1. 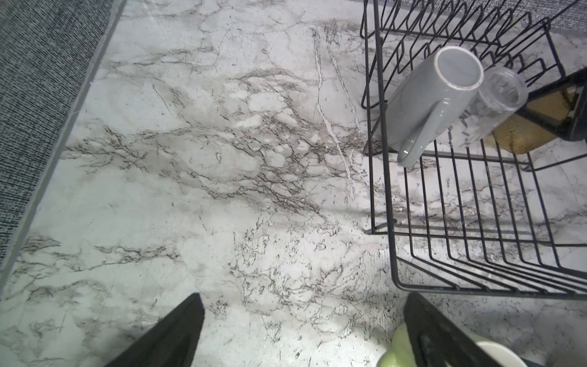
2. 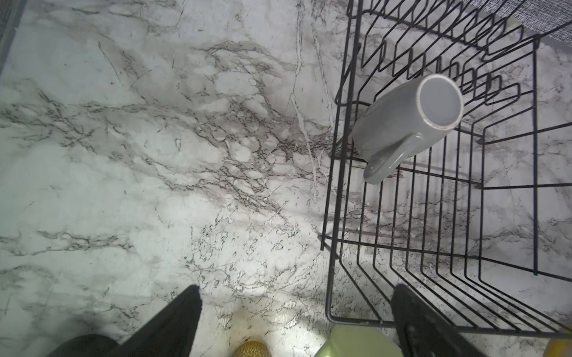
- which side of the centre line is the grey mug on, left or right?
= right
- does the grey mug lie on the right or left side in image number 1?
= right
